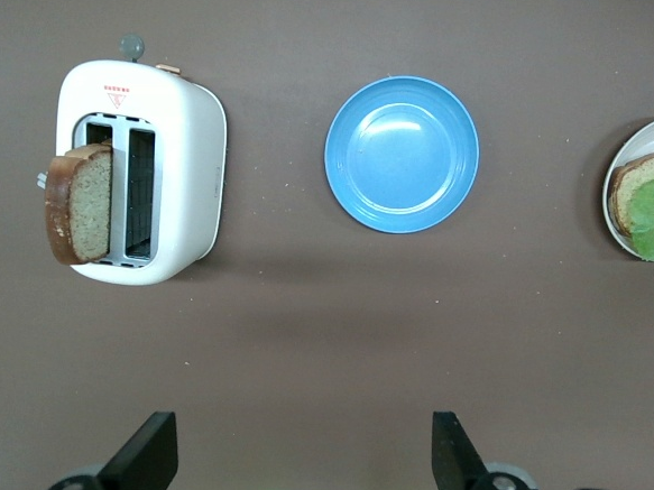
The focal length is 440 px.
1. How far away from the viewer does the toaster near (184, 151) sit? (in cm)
Roughly 43.4 centimetres
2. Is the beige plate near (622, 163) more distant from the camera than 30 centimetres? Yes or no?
Yes
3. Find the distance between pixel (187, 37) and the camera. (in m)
Roughly 0.556 metres
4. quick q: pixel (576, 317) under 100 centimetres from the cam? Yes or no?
Yes
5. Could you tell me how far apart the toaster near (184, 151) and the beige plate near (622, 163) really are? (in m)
Roughly 0.555 metres
